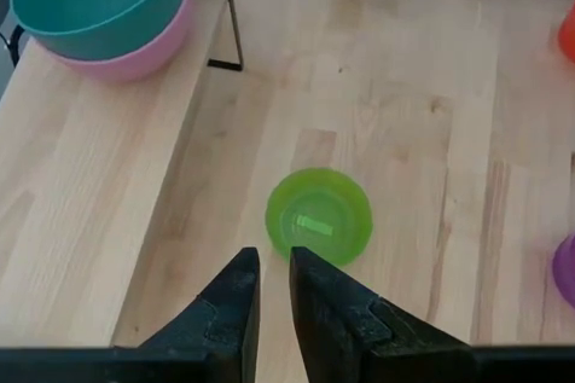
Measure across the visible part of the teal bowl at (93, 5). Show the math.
Physical span ~ 13.0 cm
Opposite edges: (16, 16), (173, 16)
Span in the image = 173 - 16 = 157 px
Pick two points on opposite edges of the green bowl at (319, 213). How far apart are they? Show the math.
Physical span ~ 11.7 cm
Opposite edges: (268, 207), (372, 223)
Span in the image = sqrt((372 - 268)**2 + (223 - 207)**2) = 105 px
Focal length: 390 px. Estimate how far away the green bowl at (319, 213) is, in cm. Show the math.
Distance from the camera = focal length * physical span / span in the image = 390 * 11.7 / 105 = 43.5 cm
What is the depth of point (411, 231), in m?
0.464
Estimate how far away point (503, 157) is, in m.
0.477
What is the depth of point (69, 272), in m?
0.339
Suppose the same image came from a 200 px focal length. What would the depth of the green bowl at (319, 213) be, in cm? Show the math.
Distance from the camera = focal length * physical span / span in the image = 200 * 11.7 / 105 = 22.3 cm
